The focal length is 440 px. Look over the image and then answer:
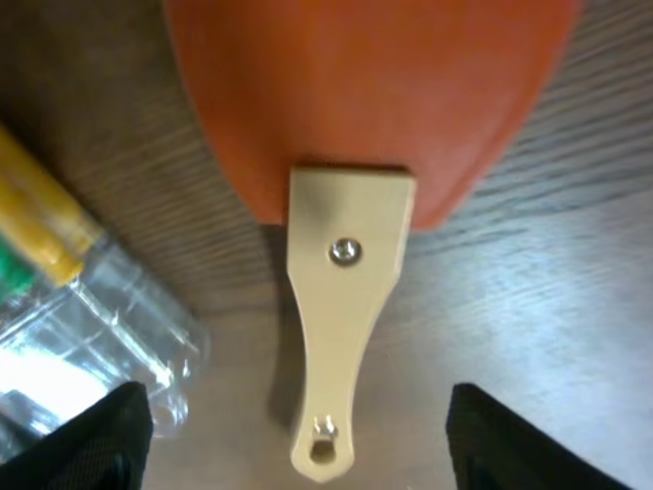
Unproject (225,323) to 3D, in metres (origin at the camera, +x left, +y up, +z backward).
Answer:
(0.037, -0.028, -0.159)

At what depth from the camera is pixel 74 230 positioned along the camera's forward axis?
12.6cm

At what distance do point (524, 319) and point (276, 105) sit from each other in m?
0.118

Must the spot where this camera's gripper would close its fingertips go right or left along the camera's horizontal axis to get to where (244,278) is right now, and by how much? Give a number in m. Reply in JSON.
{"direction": "left", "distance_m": 0.022}

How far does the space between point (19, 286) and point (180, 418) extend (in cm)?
8.4

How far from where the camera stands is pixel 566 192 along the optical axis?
0.142 metres

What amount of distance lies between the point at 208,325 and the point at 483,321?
0.100 metres

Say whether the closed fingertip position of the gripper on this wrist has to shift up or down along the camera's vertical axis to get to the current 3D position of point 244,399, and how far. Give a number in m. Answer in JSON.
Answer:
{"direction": "down", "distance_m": 0.028}

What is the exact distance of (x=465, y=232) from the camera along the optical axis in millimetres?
146

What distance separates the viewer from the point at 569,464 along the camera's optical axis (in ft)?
0.206

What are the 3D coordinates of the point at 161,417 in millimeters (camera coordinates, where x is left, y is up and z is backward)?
(69, -71, -178)

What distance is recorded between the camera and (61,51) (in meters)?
0.114

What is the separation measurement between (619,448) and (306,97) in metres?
0.204

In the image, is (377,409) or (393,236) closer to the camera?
(393,236)

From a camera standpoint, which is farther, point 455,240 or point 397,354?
point 397,354

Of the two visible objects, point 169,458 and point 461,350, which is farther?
point 169,458

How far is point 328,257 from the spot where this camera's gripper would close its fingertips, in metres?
0.041

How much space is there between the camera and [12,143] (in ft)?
0.385

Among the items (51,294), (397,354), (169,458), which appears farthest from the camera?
(169,458)

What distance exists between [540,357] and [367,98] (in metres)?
0.125

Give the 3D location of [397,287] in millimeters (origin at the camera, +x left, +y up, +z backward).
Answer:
(-24, -15, -155)

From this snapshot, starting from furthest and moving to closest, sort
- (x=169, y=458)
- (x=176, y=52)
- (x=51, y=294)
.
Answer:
(x=169, y=458) > (x=51, y=294) > (x=176, y=52)

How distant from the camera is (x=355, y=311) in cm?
12.8

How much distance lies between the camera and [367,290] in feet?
0.410

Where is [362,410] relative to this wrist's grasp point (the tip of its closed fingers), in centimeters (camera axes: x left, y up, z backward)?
(-2.1, -3.3, -8.8)

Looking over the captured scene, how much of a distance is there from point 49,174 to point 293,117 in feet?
0.253

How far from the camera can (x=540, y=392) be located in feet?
0.597
